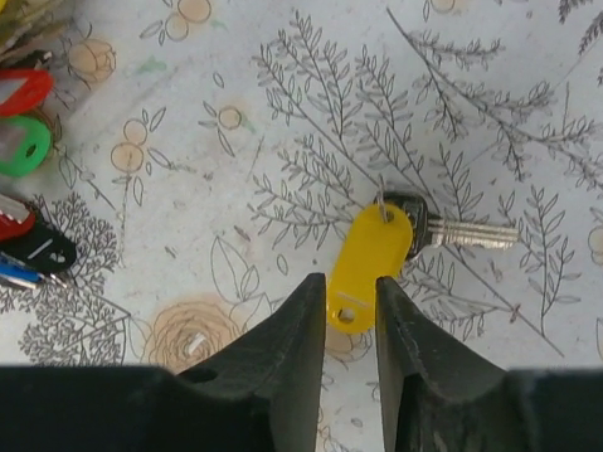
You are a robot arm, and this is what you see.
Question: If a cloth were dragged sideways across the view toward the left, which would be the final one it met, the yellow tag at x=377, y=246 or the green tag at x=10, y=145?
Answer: the green tag

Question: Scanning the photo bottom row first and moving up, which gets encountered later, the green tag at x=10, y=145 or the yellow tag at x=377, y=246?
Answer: the green tag

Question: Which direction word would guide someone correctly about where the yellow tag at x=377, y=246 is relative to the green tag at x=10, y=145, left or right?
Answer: right

